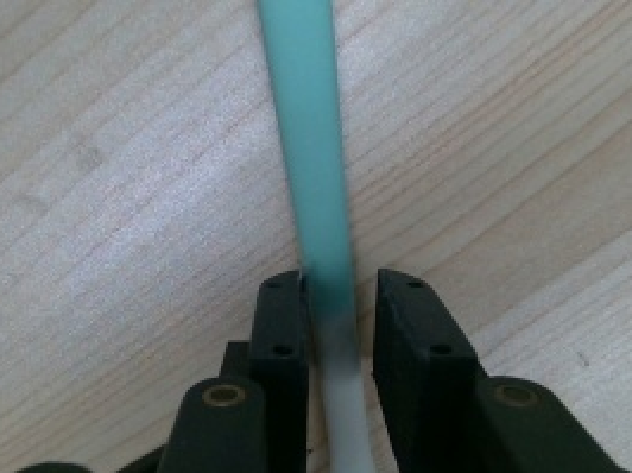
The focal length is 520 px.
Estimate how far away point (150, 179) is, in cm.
11.1
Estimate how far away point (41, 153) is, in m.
0.110
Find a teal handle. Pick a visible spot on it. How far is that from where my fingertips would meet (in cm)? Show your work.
Where the fingertips would meet: pixel (331, 319), depth ≈ 11.4 cm
Teal handle: pixel (300, 39), depth ≈ 8.7 cm
Forward = object depth - fingertip depth = 8.7 - 11.4 = -2.7 cm
Right of the fingertips ≈ -0.7 cm
Down from the fingertips ≈ -4.9 cm
Distance = sqrt(forward^2 + right^2 + down^2) = sqrt((-2.7)^2 + (-0.7)^2 + (-4.9)^2) = 5.6 cm
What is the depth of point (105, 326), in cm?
11.6
